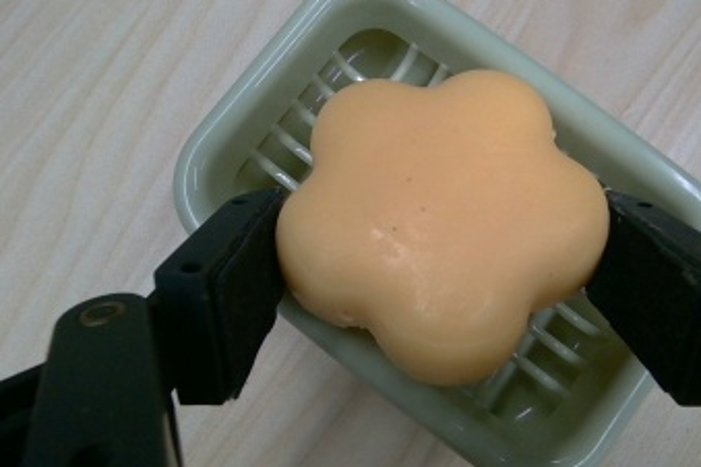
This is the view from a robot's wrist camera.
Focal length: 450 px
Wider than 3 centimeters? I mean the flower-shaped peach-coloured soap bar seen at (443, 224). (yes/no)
yes
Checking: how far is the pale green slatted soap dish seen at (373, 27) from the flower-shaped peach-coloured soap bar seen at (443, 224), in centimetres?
Somewhere around 7.1 centimeters.
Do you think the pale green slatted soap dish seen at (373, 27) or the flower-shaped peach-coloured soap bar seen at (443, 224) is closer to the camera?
Going with the flower-shaped peach-coloured soap bar.
